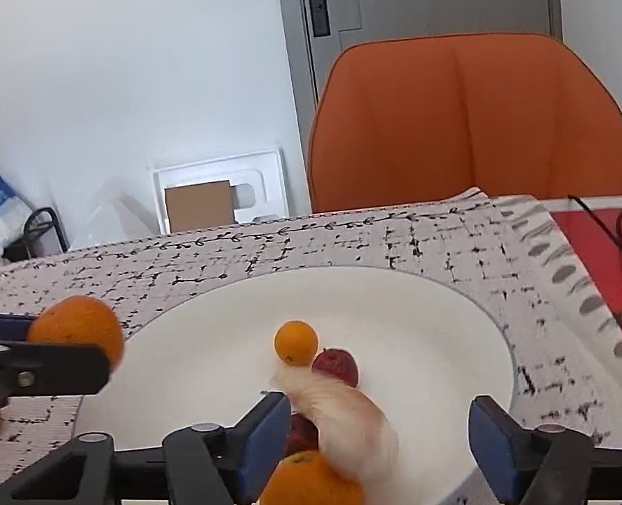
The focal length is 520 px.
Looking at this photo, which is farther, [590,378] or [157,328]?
[157,328]

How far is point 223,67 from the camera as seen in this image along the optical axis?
162.5 centimetres

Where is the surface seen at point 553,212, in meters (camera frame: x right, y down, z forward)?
(0.218, -0.039, 0.433)

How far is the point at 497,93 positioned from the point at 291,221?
0.415 m

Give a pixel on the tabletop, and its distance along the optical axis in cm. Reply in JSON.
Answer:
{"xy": [363, 246], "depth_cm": 41.4}

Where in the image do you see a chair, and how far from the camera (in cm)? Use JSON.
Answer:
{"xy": [474, 121], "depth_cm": 73.1}

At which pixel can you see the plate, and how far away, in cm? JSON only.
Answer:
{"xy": [196, 322], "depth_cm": 30.1}

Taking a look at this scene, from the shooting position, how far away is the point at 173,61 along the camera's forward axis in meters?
1.628

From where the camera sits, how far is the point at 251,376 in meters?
0.285

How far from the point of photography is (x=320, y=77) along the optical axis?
1.603 meters

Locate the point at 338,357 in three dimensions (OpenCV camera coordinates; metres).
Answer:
(0.013, 0.052, 0.255)

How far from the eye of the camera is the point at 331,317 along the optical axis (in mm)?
300

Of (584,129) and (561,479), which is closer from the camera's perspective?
(561,479)

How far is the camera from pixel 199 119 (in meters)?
1.703

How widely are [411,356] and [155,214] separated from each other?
67.49 inches

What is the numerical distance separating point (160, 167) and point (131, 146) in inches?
5.20

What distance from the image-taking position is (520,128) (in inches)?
28.02

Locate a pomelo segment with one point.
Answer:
[349, 419]

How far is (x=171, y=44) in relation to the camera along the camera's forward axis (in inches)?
63.22

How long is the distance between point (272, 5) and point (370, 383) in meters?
1.538

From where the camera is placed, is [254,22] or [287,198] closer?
[254,22]
